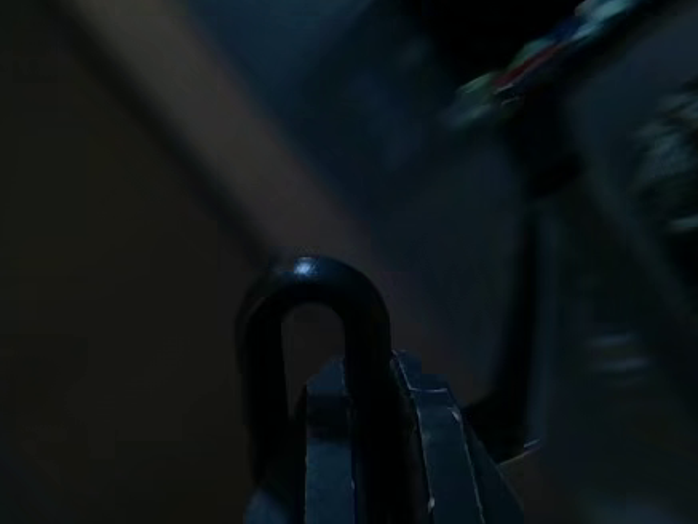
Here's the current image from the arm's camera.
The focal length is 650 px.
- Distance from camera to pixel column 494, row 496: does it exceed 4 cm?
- yes
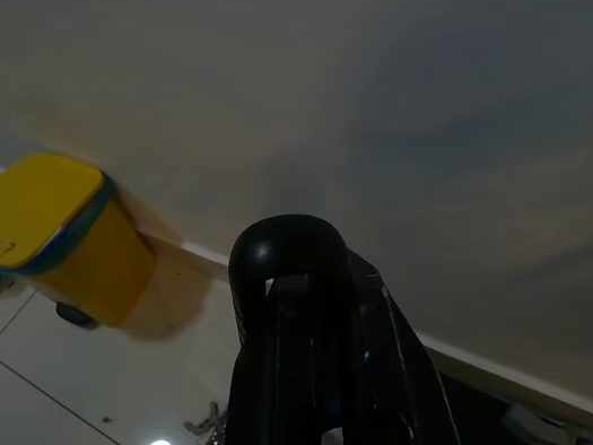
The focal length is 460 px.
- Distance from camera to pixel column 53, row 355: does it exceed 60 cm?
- yes
